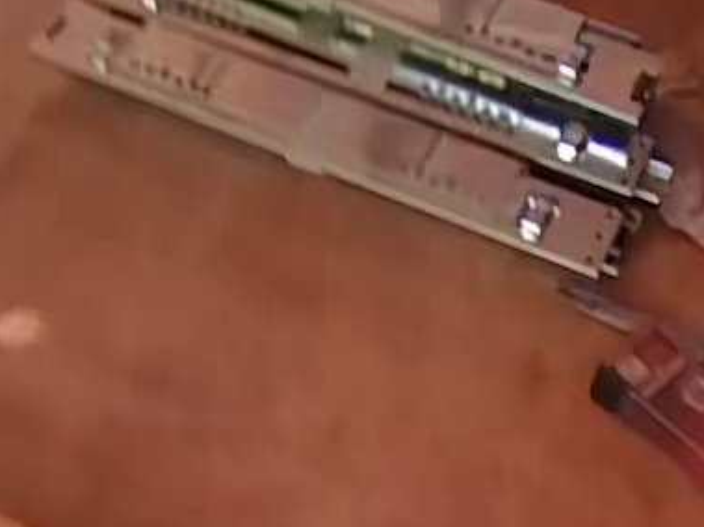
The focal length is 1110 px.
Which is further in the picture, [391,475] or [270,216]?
[270,216]

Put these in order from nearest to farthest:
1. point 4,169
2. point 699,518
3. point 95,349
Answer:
point 699,518 < point 95,349 < point 4,169

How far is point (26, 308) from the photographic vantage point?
0.617 meters

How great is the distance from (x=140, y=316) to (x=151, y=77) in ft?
0.547

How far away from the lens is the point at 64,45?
0.714 meters

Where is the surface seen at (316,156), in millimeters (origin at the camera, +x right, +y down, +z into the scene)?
(-21, -63, 660)

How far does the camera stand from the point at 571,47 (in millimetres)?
681

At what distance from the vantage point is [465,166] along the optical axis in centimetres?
63.6

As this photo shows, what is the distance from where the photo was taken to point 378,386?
0.598 m

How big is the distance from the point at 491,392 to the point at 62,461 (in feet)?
0.738

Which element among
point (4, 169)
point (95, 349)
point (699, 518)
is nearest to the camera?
point (699, 518)

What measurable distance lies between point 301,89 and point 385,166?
79 millimetres

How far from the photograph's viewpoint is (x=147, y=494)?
551 mm

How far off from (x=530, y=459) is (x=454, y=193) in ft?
0.516

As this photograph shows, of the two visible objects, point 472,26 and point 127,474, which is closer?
point 127,474

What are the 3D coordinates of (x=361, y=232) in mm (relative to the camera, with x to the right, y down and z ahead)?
(5, -18, 640)

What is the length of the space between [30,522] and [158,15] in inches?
13.60

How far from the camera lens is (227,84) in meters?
0.694

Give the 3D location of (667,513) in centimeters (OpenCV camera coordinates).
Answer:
(16.0, 12.7, 55.1)

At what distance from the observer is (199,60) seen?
2.293 feet

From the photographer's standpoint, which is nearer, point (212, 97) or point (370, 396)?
point (370, 396)

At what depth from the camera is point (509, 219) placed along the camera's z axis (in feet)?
2.040

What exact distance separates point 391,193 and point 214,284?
11.4 centimetres
